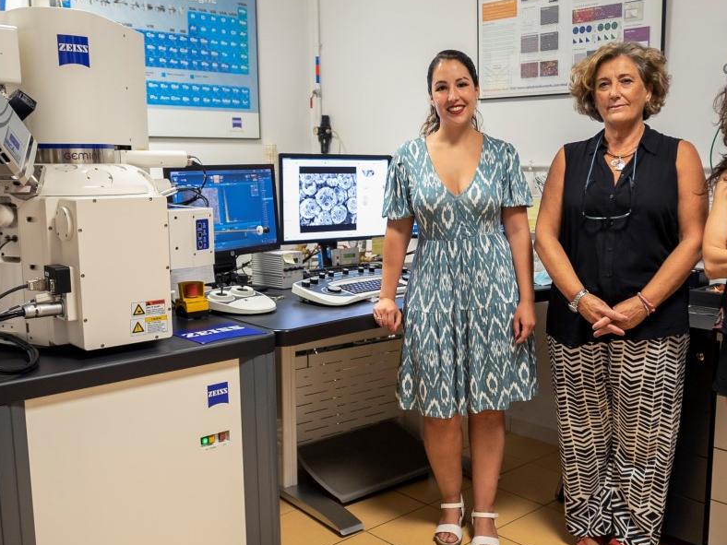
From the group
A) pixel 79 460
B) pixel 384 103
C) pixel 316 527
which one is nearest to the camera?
pixel 79 460

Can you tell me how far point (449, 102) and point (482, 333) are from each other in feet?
2.19

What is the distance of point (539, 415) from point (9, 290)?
88.8 inches

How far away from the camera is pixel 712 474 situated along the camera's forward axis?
2.17 m

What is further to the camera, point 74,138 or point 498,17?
point 498,17

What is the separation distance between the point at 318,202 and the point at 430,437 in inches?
37.5

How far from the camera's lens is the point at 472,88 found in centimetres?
221

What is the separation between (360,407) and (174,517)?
1.34 meters

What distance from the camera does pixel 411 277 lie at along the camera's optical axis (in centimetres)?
232

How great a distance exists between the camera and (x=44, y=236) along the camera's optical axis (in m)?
1.72

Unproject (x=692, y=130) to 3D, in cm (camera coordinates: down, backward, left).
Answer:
(-49, -261, -113)

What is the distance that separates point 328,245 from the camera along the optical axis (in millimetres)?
2937

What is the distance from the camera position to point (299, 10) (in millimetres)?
4069

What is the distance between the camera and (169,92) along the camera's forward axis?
364 centimetres

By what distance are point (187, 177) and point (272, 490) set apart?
3.49 ft

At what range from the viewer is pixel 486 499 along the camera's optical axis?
7.81ft

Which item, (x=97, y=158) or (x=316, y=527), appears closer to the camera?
(x=97, y=158)

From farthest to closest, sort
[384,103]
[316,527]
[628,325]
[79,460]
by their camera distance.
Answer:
1. [384,103]
2. [316,527]
3. [628,325]
4. [79,460]

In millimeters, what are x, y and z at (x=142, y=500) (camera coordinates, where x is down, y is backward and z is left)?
(526, -1823, 507)

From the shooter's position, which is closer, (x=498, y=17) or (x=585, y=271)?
(x=585, y=271)

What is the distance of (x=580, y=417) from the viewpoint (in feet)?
7.23

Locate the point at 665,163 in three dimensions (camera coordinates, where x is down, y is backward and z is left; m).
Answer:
(-0.29, -2.05, -0.82)

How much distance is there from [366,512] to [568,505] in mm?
715
